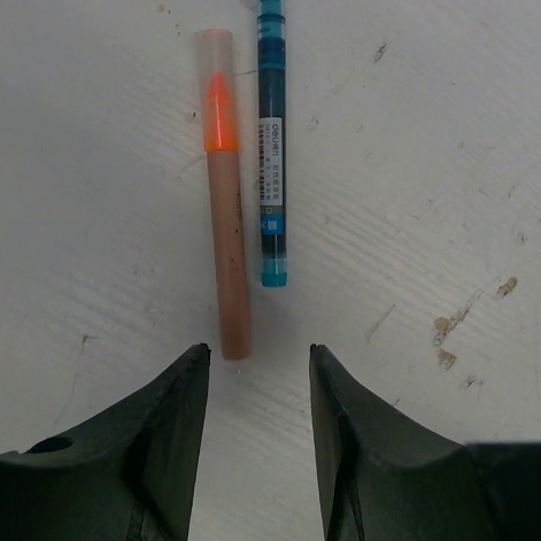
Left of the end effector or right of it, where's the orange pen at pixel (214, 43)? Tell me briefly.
For the orange pen at pixel (214, 43), it's left.

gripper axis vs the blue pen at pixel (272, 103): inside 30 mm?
No

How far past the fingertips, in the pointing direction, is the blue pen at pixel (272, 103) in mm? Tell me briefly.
That'd be 66 mm.

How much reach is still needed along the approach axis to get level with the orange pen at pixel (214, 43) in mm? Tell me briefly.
Around 77 mm forward.

